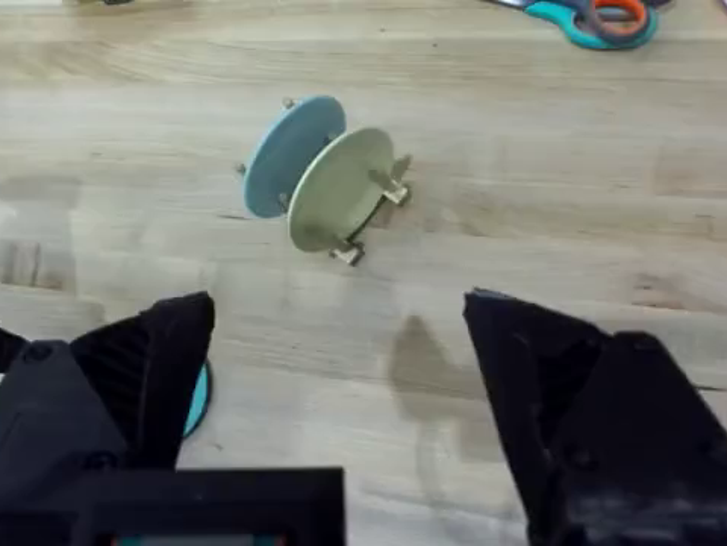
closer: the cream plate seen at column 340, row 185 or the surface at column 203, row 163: the cream plate seen at column 340, row 185
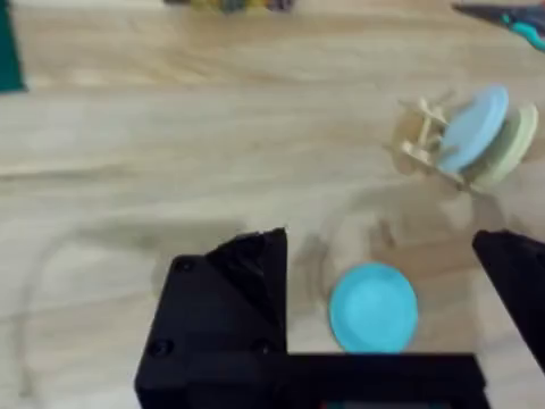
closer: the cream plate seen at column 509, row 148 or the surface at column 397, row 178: the cream plate seen at column 509, row 148
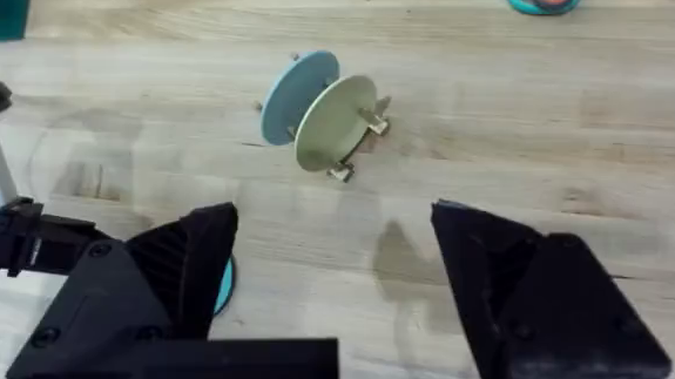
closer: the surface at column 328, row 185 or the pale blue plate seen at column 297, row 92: the pale blue plate seen at column 297, row 92
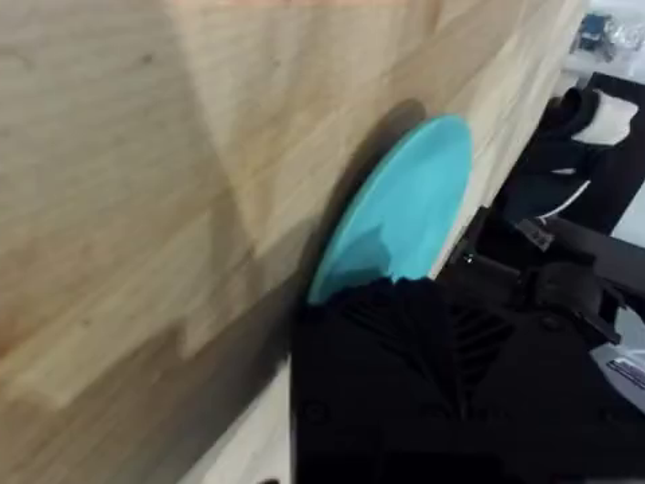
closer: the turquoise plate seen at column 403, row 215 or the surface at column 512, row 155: the turquoise plate seen at column 403, row 215
